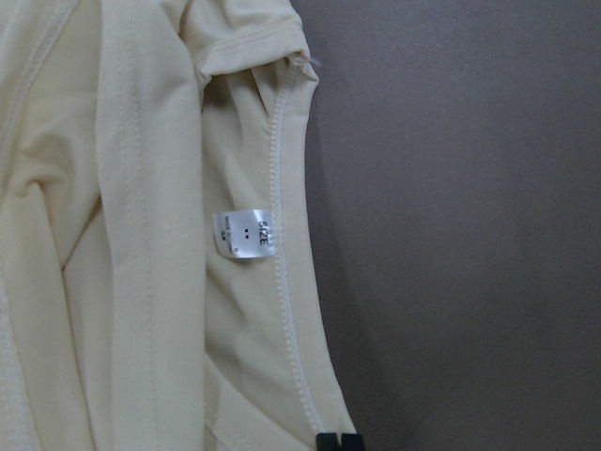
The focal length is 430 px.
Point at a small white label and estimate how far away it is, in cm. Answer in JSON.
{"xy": [242, 232], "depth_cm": 18.6}
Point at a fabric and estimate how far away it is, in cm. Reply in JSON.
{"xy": [153, 116], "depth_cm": 17.6}
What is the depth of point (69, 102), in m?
0.193
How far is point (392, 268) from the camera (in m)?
0.193
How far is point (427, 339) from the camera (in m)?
0.188
